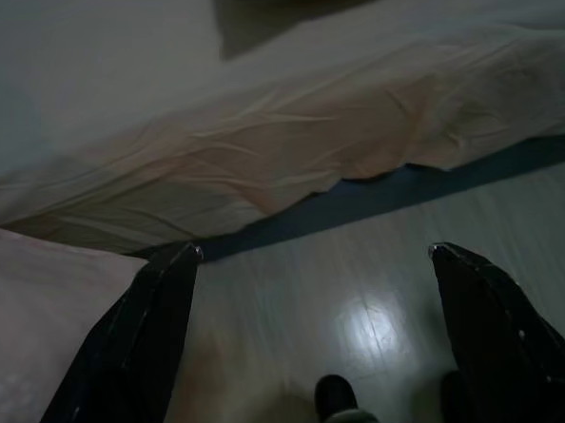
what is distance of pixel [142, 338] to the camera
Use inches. 2.8 inches
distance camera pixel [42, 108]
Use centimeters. 36.3 centimeters
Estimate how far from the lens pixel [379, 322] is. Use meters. 0.689 meters
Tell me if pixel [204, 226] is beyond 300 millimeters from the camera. Yes
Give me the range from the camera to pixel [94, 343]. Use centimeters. 7.0 centimeters
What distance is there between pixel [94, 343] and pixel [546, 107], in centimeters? 55.6 centimeters
